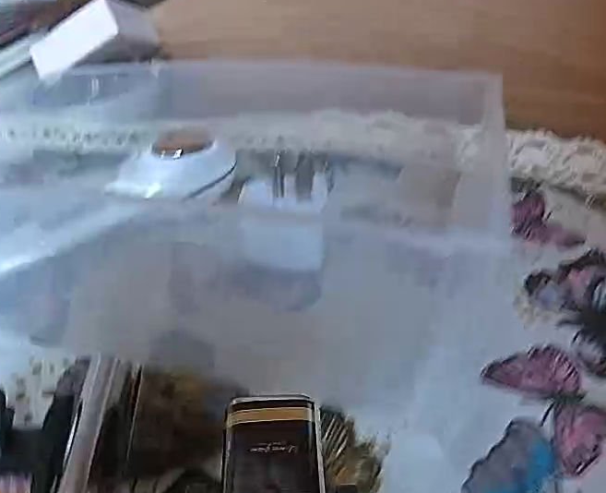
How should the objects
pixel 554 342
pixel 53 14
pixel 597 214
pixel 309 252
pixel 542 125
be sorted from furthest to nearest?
pixel 542 125
pixel 53 14
pixel 597 214
pixel 554 342
pixel 309 252

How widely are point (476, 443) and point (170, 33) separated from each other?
375 mm

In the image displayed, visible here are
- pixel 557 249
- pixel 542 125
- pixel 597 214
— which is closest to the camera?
pixel 557 249

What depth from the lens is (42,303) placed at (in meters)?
0.20

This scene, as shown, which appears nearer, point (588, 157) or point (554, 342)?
point (554, 342)

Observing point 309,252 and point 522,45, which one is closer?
point 309,252

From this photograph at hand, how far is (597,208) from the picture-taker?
29.2cm

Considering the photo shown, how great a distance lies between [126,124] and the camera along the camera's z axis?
355mm

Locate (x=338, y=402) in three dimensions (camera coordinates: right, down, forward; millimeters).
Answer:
(12, 50, 181)

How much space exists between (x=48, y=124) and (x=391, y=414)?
29.8 cm

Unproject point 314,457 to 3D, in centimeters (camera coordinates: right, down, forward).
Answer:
(0.3, 4.5, 11.5)

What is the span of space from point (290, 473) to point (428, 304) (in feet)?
0.19

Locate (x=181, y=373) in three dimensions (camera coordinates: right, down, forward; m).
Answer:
(-0.043, 0.044, 0.195)

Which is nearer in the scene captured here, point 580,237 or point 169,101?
point 580,237

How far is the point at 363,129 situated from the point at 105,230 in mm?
221

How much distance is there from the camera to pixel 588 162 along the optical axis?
319mm

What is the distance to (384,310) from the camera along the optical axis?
151mm

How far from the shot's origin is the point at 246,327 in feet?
0.56

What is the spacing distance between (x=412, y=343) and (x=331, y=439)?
43 mm

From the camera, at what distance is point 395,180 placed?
31.9 cm

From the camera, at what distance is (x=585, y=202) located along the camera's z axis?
29.9cm

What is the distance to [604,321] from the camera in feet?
0.70

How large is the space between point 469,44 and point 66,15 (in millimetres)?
278
